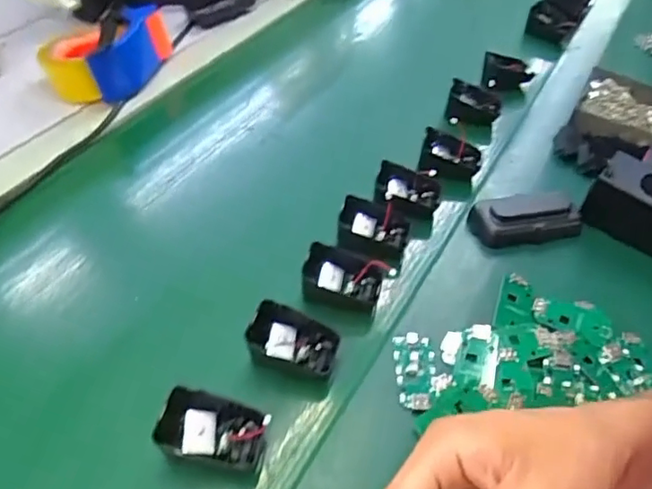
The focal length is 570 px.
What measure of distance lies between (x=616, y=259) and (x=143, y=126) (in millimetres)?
572

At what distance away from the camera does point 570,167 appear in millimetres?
613

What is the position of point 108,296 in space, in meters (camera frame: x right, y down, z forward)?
(-0.306, 0.072, 0.830)

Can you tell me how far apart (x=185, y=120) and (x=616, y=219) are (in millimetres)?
575

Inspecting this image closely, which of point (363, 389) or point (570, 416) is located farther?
point (363, 389)

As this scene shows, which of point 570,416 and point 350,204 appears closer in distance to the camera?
point 570,416

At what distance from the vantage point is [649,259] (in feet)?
1.769

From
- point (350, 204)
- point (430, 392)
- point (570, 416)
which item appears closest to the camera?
point (570, 416)

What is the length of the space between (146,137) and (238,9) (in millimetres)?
259

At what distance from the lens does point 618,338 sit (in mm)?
466

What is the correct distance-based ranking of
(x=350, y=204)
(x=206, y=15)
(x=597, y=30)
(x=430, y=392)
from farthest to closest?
(x=597, y=30)
(x=206, y=15)
(x=350, y=204)
(x=430, y=392)

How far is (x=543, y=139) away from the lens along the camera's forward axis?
2.075 feet

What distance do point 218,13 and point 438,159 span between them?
446mm

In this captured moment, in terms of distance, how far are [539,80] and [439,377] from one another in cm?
48.3

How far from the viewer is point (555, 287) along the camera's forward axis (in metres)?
0.535

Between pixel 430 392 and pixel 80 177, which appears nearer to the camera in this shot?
pixel 430 392

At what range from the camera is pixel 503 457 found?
10.02 inches

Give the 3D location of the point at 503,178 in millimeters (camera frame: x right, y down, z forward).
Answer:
(186, -70, 585)

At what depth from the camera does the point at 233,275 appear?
1.267 m

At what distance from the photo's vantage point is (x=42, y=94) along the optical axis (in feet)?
2.289

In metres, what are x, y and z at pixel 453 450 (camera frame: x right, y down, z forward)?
(0.058, 0.093, 0.258)

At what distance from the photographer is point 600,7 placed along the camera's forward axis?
3.089ft

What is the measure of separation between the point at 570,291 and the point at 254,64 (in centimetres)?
63.2
